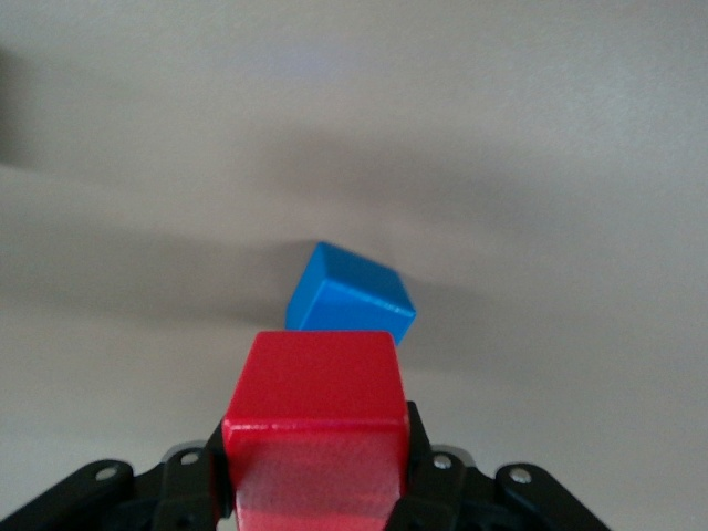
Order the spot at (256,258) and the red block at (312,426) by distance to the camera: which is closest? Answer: red block at (312,426)
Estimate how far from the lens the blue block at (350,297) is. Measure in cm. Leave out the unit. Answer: 19.7
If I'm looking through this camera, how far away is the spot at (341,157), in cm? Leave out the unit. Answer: 21.6
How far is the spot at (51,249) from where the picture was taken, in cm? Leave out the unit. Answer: 21.9
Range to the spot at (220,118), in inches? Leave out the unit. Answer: 8.0
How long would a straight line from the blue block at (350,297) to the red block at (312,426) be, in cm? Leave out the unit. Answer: 8.8
